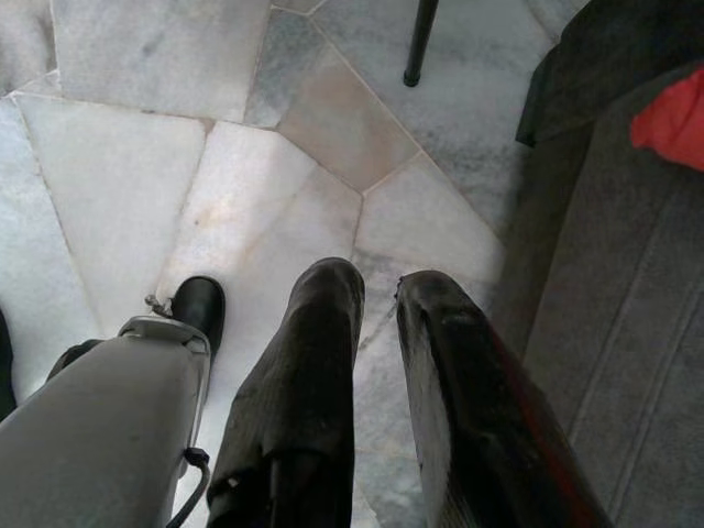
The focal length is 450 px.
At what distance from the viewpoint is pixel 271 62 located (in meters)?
0.642

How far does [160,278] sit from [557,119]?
58.2 cm

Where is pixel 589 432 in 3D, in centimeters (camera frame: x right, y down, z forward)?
(20.6, 14.8, 37.3)

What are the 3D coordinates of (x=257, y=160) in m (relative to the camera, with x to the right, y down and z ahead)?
(-0.132, -0.145, 0.650)

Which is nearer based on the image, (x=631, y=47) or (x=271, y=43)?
(x=631, y=47)

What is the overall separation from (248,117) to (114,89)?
18.0 centimetres

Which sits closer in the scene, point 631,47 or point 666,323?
point 666,323

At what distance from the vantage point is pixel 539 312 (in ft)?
1.587

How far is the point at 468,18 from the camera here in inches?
26.88

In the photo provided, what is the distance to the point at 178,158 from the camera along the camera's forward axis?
0.632 m

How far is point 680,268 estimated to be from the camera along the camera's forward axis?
322mm

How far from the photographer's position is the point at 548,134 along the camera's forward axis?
581 millimetres

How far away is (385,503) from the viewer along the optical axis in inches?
28.02

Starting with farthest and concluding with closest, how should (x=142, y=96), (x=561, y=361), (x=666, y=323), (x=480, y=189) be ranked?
1. (x=480, y=189)
2. (x=142, y=96)
3. (x=561, y=361)
4. (x=666, y=323)

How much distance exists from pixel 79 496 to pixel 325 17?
660mm

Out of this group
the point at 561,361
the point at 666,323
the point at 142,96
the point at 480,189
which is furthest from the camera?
the point at 480,189

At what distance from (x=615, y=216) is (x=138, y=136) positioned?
0.595 meters

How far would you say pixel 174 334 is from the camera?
0.323m

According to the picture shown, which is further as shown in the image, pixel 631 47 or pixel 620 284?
pixel 631 47

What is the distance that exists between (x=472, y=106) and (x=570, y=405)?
47.7 centimetres

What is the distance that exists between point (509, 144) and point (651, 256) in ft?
1.342

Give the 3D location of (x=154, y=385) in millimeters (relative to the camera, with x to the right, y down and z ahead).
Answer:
(-101, 66, 231)

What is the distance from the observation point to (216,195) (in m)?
0.644
